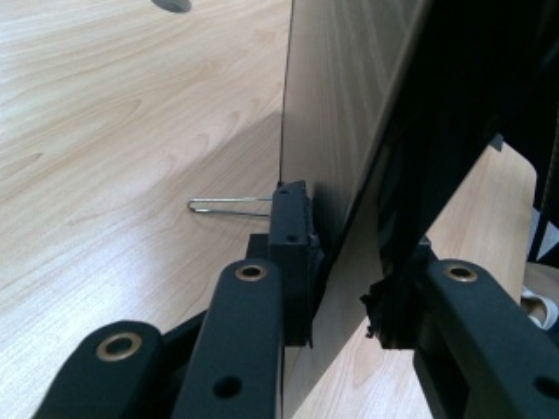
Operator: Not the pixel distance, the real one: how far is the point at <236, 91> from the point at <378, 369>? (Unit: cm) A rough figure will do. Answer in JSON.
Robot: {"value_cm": 29}
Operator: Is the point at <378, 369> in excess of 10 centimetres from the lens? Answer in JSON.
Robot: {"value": true}
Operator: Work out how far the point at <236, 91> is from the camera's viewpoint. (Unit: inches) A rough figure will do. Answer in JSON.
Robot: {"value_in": 16}
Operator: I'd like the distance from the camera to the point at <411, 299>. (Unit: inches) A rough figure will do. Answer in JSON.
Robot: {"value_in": 3}
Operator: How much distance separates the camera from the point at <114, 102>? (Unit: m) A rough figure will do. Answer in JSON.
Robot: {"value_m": 0.33}
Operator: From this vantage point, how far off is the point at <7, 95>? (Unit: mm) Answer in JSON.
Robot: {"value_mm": 293}
